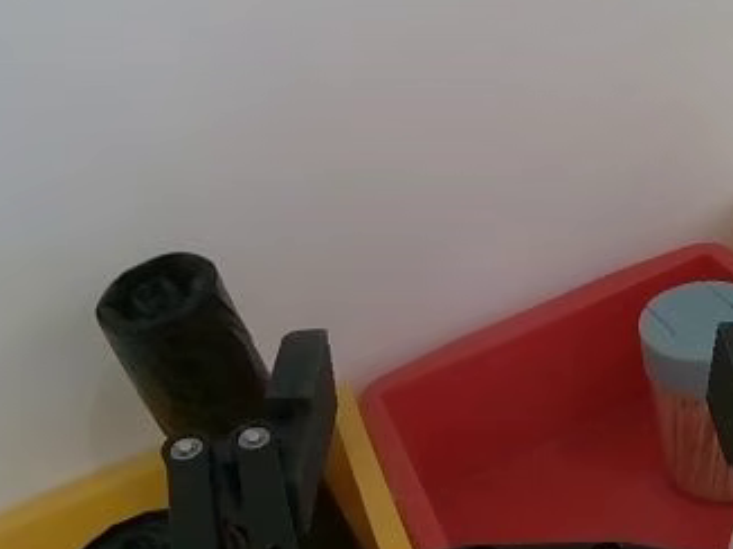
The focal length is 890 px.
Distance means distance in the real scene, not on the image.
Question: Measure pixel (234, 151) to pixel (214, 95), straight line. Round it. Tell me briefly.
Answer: As the crow flies, pixel (234, 151) to pixel (214, 95) is 2 cm.

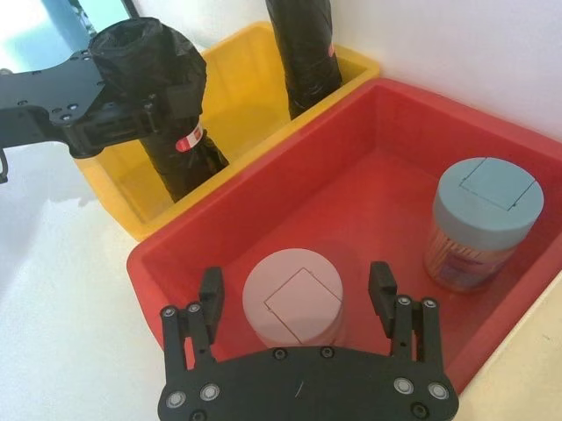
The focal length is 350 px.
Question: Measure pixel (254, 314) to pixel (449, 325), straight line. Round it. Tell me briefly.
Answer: As the crow flies, pixel (254, 314) to pixel (449, 325) is 13 cm.

